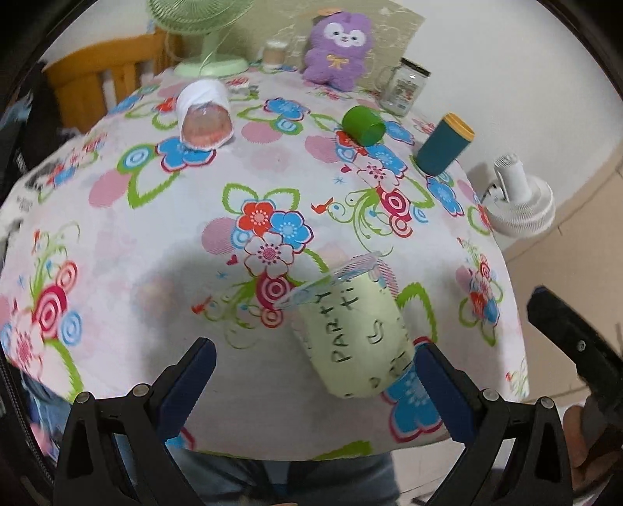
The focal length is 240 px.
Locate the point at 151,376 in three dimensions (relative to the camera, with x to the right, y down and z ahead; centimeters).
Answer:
(-11.1, 7.2, 12.4)

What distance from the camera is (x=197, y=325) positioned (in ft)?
0.498

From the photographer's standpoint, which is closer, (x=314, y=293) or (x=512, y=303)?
(x=314, y=293)

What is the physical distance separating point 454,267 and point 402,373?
19.3 centimetres

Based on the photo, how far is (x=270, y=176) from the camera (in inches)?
9.21

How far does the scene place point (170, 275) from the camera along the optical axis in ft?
0.527

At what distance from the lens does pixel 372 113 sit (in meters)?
0.287

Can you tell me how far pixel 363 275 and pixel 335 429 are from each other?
0.113 metres

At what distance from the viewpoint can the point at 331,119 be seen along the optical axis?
330 millimetres

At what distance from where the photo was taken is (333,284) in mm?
122

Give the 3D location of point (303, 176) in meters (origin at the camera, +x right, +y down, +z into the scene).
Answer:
(-0.012, -0.103, 0.246)

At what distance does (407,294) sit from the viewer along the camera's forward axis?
0.705 feet

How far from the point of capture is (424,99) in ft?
1.621

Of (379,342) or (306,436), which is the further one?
(306,436)

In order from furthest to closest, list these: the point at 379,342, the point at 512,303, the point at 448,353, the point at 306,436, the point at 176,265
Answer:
the point at 512,303, the point at 448,353, the point at 176,265, the point at 306,436, the point at 379,342

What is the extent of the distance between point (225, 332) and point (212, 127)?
0.689 feet

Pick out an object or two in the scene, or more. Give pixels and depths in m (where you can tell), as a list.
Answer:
- floral tablecloth [155, 249]: 0.165 m
- jar [405, 86]: 0.369 m
- green cup [362, 125]: 0.284 m
- teal tumbler [444, 146]: 0.288 m
- white fan [521, 202]
- white cup [204, 117]: 0.191 m

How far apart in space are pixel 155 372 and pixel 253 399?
0.071 metres
